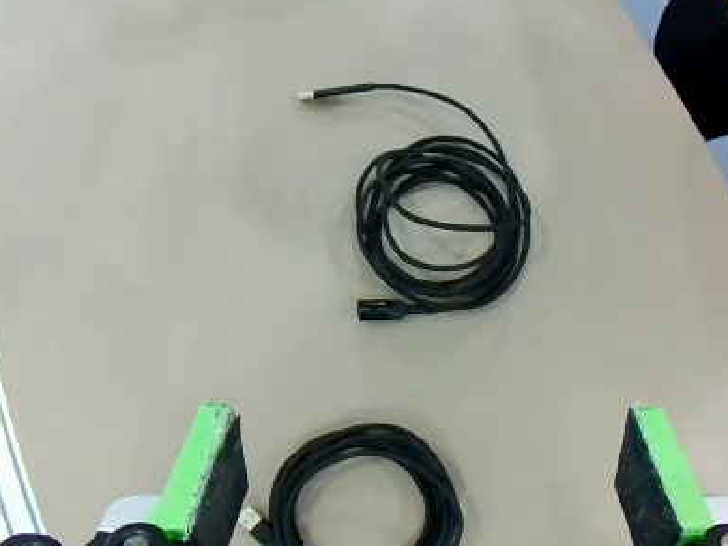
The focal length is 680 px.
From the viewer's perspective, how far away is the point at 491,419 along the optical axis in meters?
0.46

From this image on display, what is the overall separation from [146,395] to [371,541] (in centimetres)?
18.4

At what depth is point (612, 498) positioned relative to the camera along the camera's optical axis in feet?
1.46

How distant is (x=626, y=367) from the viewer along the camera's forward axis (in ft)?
1.54

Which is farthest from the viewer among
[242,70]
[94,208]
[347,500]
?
[242,70]

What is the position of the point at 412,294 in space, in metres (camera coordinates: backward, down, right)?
(-0.475, 0.015, 0.034)

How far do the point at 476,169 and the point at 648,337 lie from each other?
7.19 inches

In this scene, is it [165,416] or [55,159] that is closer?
[165,416]

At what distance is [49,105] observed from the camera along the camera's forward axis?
1.697 feet

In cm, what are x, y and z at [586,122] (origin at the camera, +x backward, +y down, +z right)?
(-52.5, -12.3, 18.1)

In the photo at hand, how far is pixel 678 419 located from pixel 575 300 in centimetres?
12.1

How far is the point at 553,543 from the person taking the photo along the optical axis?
0.44 metres

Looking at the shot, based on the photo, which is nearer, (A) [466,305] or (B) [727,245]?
(A) [466,305]

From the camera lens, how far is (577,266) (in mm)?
491

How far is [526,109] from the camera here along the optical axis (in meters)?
0.53

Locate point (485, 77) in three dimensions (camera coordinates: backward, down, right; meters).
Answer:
(-0.533, -0.160, 0.098)

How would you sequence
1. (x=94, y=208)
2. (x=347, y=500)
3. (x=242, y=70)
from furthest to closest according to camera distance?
(x=242, y=70)
(x=94, y=208)
(x=347, y=500)

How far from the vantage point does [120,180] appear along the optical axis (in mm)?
500

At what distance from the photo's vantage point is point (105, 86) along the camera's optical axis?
1.714ft

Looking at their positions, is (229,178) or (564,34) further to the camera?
(564,34)

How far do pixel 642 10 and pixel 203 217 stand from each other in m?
1.60

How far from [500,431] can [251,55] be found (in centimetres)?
35.2

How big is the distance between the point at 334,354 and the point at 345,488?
0.306ft
